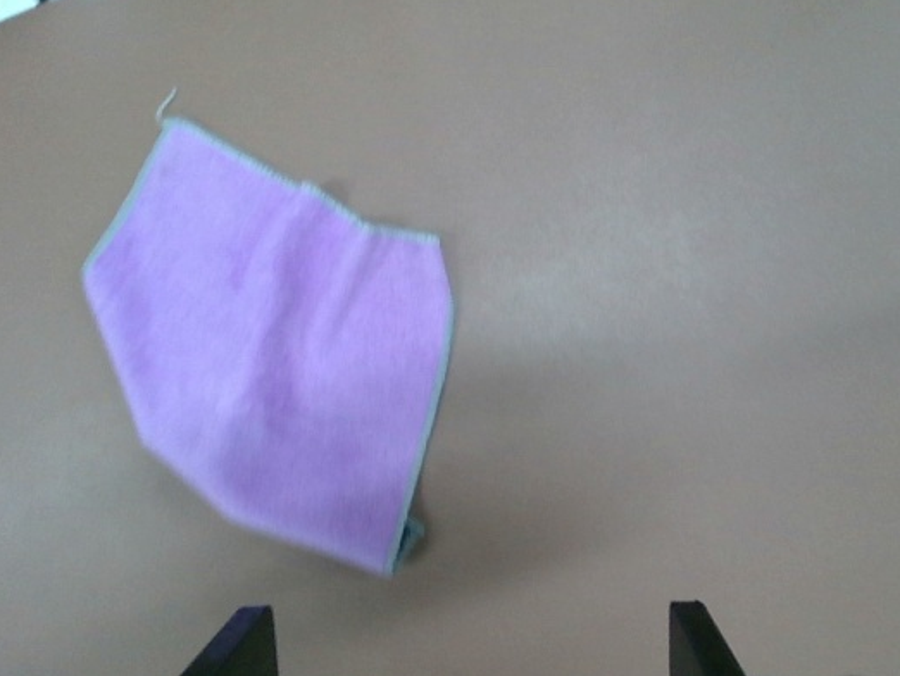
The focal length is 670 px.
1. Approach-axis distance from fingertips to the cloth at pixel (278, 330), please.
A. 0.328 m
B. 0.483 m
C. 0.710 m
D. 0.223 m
D.
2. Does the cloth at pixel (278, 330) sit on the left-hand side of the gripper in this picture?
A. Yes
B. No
A.
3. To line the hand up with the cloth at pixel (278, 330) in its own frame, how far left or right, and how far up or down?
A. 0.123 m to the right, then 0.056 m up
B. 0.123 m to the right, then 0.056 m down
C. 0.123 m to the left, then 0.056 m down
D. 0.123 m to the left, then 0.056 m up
D.
